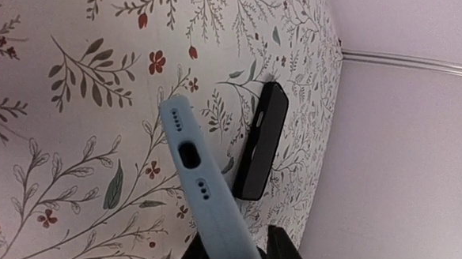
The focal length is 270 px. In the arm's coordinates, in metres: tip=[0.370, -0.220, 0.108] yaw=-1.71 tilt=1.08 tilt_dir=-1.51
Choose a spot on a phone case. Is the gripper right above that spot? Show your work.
Phone case: at (207, 193)
Spot straight below the gripper: (90, 166)
Error right in the image ≈ -0.014 m, after correcting for the viewing angle (in raw pixels, the point is right of the landing spot)
Error up in the image ≈ 0.030 m, after correcting for the viewing angle (in raw pixels, the point is below the landing spot)
Image right, in the arm's axes = (cos(yaw), sin(yaw)) = (cos(-1.71), sin(-1.71)) = (-0.139, -0.990)
Image up, in the arm's axes = (-sin(yaw), cos(yaw)) = (0.990, -0.139)
Move = error right × image right + error up × image up = -0.014 × (-0.139, -0.990) + 0.030 × (0.990, -0.139) = (0.032, 0.010) m
New position = tip + move = (0.370, -0.220) + (0.032, 0.010) = (0.402, -0.210) m
Distance to move = √(0.032² + 0.010²) = 0.034 m
Lined up (within 0.02 m)? 0.034 ≥ 0.02, so no
